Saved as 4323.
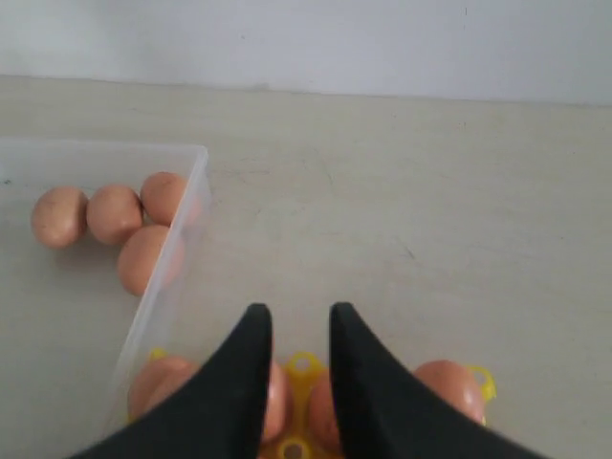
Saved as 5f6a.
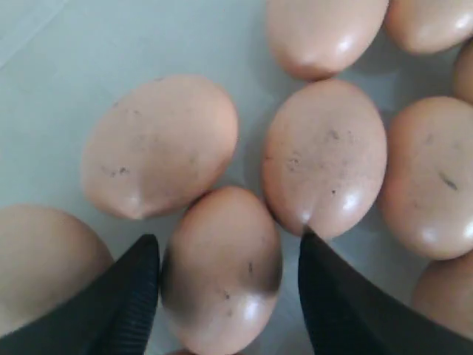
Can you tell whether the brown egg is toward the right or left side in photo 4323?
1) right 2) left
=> 2) left
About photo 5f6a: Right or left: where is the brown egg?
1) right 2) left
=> 2) left
